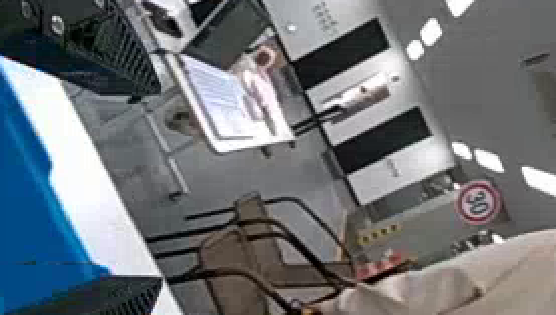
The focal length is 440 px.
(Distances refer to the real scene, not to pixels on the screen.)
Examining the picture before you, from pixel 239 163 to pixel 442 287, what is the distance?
2990mm

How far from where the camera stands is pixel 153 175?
2.240 meters

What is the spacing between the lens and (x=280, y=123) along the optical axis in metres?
2.011

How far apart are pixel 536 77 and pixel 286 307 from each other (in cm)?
381.7

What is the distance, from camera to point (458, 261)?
83.5cm

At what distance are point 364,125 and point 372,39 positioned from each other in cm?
140.7

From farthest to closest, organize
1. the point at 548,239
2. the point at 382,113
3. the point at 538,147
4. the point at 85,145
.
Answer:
the point at 382,113, the point at 538,147, the point at 548,239, the point at 85,145

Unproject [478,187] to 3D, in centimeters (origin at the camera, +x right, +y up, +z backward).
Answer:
(216.4, -32.4, -453.9)

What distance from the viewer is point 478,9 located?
465.8 cm

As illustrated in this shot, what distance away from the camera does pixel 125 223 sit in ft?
1.682

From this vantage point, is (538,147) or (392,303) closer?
(392,303)

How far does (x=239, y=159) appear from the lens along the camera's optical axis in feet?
12.395

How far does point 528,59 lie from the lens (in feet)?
13.083

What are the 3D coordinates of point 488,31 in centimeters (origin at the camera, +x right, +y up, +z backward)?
(228.2, 136.9, -462.9)

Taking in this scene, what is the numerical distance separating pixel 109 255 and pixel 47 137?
0.137 m

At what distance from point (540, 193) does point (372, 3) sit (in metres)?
3.869

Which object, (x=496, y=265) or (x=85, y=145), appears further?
(x=496, y=265)

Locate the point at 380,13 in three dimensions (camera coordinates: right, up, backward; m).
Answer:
(1.656, 2.320, -7.036)

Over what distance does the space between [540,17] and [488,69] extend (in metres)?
1.660

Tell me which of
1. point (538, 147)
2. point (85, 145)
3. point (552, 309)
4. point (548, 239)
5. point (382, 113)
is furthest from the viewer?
point (382, 113)

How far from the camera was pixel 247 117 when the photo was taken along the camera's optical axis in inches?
60.70

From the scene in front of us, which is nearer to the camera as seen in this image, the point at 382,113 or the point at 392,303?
the point at 392,303

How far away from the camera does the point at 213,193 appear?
285.9cm
